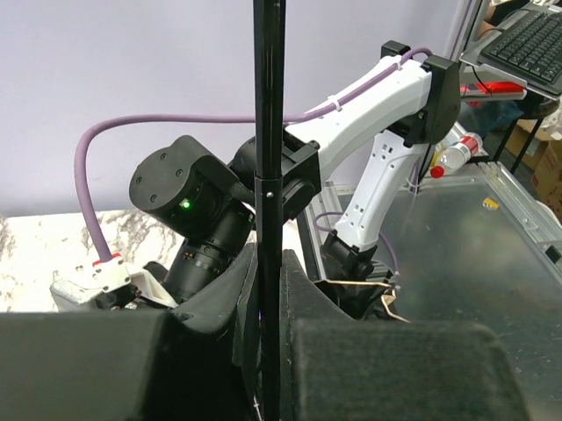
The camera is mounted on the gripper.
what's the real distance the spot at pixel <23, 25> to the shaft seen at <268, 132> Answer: About 27.9 inches, straight-line.
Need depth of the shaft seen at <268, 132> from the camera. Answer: About 3.9 inches from the camera.
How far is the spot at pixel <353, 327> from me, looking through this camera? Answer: Maybe 1.3 inches.
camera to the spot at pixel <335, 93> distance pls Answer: Depth: 28.5 inches.
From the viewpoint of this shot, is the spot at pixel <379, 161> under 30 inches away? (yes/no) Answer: yes
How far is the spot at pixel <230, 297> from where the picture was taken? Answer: 3.5 inches, roughly.
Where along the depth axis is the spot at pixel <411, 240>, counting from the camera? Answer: It's about 30.6 inches away.
